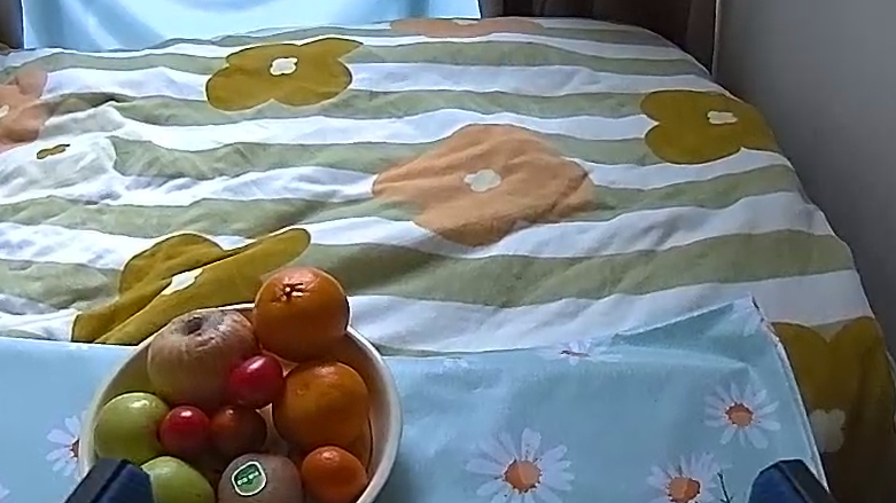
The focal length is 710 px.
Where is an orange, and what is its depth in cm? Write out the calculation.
Pixel: (302, 309)
Edge pixels: (252, 313), (349, 313)
Apparent size = 349 - 252 = 97 px
Real size ≈ 6.0 cm
Depth = focal length * real size / apparent size = 710 * 6.0 / 97 = 43.9 cm
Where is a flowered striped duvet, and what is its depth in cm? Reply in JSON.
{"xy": [499, 181], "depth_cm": 93.6}
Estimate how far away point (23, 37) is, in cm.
151.2
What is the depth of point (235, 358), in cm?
40.3
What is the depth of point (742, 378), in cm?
45.7
